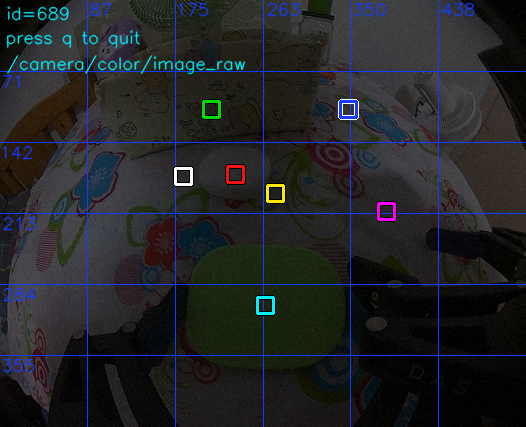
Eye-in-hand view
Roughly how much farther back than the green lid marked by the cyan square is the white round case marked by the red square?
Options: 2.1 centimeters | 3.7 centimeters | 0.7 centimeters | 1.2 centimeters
3.7 centimeters
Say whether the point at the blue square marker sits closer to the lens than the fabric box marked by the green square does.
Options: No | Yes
No
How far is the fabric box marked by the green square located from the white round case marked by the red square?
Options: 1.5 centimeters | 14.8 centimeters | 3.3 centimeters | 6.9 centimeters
6.9 centimeters
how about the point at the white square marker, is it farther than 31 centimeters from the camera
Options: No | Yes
No
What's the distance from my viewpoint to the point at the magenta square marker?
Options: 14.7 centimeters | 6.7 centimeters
14.7 centimeters
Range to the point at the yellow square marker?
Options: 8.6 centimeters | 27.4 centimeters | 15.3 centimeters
15.3 centimeters
